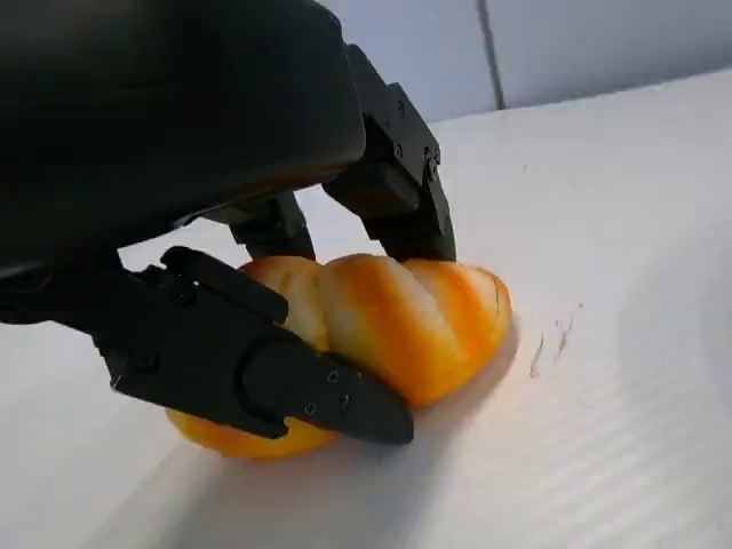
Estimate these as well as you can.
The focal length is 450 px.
farther from viewpoint the surface at (x=587, y=353) vs the surface at (x=573, y=245): the surface at (x=573, y=245)
the surface at (x=136, y=459) depth estimate: 0.158 metres
viewer distance to the surface at (x=437, y=471): 0.114 metres
